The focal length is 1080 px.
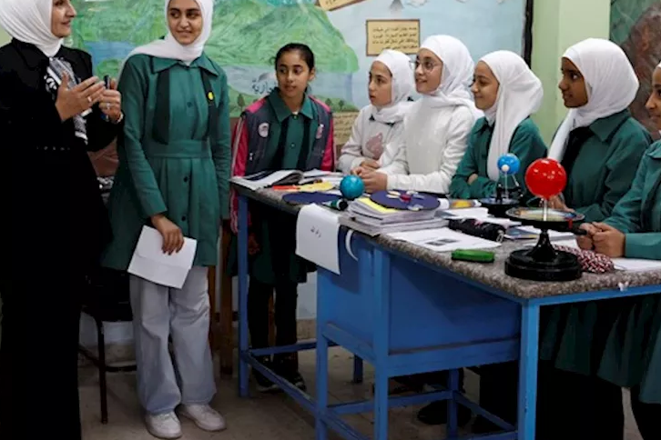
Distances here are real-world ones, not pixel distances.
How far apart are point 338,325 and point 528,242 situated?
752 millimetres

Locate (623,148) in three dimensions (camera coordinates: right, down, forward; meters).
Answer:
(0.84, -0.21, 3.10)

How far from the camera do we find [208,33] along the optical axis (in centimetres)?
377

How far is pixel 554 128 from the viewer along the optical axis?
5.06 metres

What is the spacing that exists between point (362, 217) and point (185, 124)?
888 millimetres

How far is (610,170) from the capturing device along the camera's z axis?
3099mm

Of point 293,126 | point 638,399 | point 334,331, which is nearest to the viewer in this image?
point 638,399

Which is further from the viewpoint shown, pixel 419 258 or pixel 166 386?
pixel 166 386

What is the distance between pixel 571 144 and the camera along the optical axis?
3248 millimetres

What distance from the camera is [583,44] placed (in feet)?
10.5

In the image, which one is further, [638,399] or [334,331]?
[334,331]

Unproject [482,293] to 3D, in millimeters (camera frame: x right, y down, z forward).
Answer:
(432, 209, 3070)

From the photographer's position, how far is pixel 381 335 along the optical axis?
2974 millimetres

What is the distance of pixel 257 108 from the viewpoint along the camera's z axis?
417 cm

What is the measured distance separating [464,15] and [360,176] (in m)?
1.64

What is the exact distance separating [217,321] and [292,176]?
0.93 m

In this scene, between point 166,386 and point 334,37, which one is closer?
point 166,386

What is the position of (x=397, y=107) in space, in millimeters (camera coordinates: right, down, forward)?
(265, -445, 4256)

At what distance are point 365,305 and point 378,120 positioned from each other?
53.4 inches

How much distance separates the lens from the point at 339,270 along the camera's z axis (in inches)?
126

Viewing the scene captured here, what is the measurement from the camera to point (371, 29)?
4.85 m

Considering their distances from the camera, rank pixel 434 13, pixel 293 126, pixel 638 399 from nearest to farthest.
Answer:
1. pixel 638 399
2. pixel 293 126
3. pixel 434 13

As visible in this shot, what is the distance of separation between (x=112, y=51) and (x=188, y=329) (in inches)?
51.4
